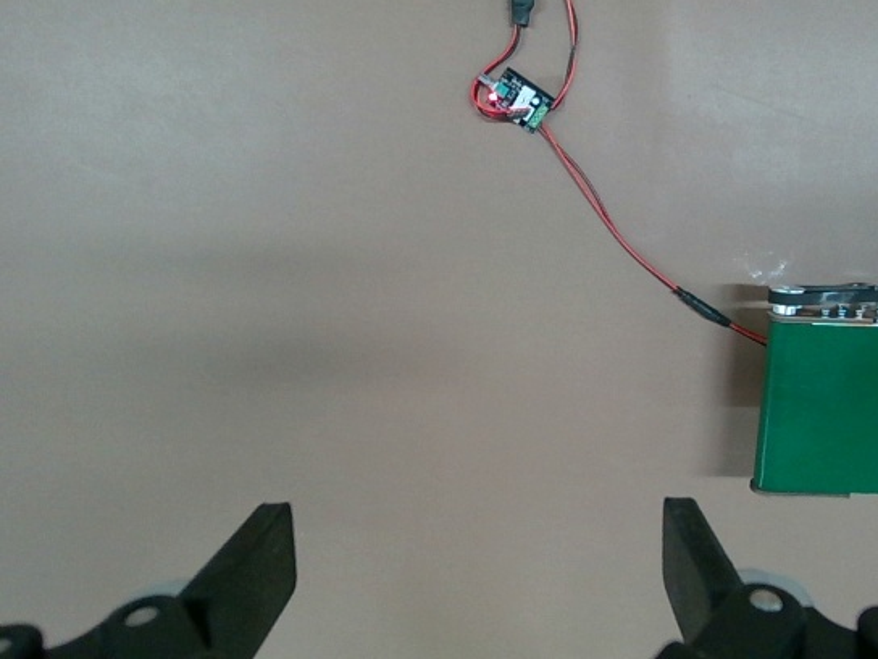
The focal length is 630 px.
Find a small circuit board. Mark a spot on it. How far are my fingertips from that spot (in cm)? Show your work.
Where the fingertips would meet: at (482, 515), depth ≈ 16.4 cm
Small circuit board: at (514, 92), depth ≈ 53.0 cm
Ahead = object depth - fingertip depth = 53.0 - 16.4 = 36.6 cm
Right of the fingertips ≈ 0.4 cm
Down from the fingertips ≈ -22.0 cm
Straight-line distance = √(ahead² + right² + down²) = √(36.6² + 0.4² + (-22.0)²) = 42.7 cm
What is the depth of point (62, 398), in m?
0.586
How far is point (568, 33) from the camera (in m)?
0.533
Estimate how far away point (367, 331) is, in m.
0.579
